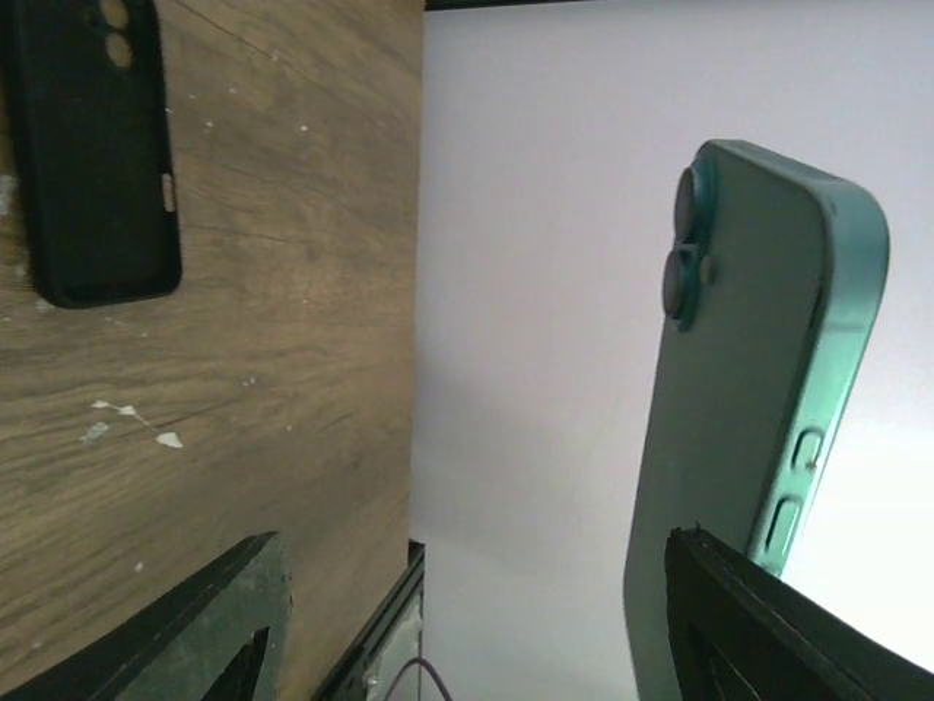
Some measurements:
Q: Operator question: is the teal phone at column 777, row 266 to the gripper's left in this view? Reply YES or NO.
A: NO
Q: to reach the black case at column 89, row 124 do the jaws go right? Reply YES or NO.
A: NO
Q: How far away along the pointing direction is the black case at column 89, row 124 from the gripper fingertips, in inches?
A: 8.2 in
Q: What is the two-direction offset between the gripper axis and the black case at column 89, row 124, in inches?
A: 6.9 in to the left, 2.3 in up
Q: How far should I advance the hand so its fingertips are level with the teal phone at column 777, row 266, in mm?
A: 11 mm
